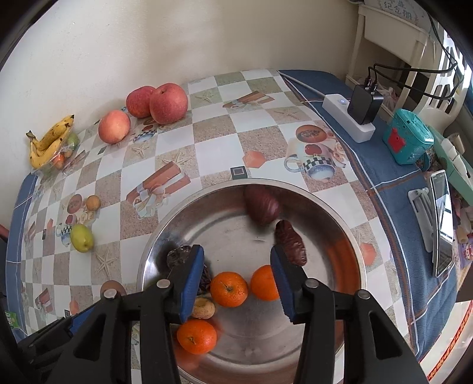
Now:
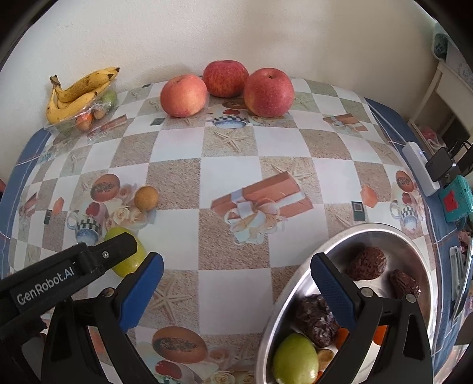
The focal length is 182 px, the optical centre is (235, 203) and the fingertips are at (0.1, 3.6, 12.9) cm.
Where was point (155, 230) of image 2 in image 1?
[99, 221]
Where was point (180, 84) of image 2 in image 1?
[105, 121]
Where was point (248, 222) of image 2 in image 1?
[145, 203]
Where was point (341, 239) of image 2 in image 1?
[194, 199]
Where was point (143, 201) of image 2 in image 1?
[89, 205]
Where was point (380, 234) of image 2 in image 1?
[246, 188]
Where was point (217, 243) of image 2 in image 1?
[129, 220]
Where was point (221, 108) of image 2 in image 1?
[141, 127]
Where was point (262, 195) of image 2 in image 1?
[154, 183]
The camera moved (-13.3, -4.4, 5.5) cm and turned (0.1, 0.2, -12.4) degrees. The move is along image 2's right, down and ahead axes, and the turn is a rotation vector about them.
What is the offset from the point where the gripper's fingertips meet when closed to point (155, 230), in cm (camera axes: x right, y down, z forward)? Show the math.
Same point in image 1: (99, 221)
Lens distortion: too large to triangulate
Estimated depth ≈ 16.7 cm
Right of the camera ≈ -8.0 cm
Down from the camera ≈ 2.7 cm
Offset = (right, down, depth) - fingertips = (-8.0, 2.7, 16.7) - (0.1, 3.6, 12.9) = (-8.1, -0.9, 3.8) cm
Would the fingertips close on that exact spot? no
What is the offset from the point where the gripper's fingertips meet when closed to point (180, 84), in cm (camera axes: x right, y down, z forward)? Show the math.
Same point in image 1: (105, 121)
Lens distortion: too large to triangulate
Estimated depth ≈ 19.9 cm
Right of the camera ≈ -7.5 cm
Down from the camera ≈ -16.0 cm
Offset = (right, down, depth) - fingertips = (-7.5, -16.0, 19.9) - (0.1, 3.6, 12.9) = (-7.6, -19.6, 7.0) cm
Would the fingertips close on that exact spot? no
